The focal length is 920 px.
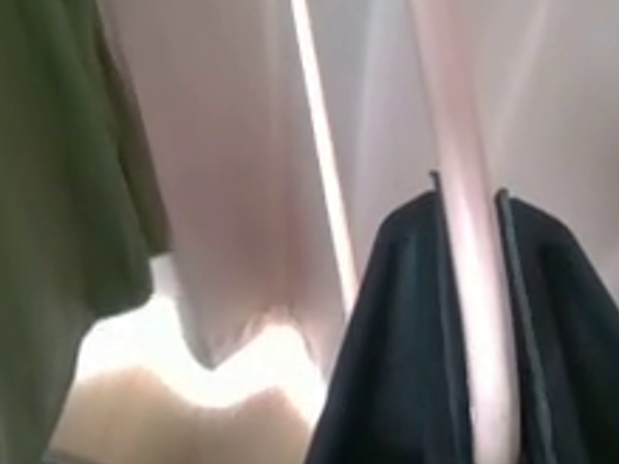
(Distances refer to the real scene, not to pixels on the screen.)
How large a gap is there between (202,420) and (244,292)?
0.177 metres

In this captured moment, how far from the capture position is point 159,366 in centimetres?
107.1

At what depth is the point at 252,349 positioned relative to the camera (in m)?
1.069

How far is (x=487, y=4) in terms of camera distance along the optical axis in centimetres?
54.4

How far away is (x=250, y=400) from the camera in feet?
3.460

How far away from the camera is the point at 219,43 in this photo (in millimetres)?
629

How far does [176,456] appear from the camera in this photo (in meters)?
1.025

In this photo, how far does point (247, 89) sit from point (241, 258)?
27.1 cm

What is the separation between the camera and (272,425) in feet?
3.420

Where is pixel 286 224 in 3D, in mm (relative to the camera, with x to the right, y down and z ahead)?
(-18, -6, 842)

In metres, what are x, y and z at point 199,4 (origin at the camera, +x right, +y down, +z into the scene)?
(-0.068, -0.144, 0.597)

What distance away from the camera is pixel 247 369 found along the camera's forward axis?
106.9cm

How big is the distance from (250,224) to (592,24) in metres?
0.400

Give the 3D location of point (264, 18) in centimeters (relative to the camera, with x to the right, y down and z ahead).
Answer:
(-2.7, -13.8, 60.5)

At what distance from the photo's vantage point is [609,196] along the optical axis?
69.2 cm

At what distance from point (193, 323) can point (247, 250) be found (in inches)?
5.75
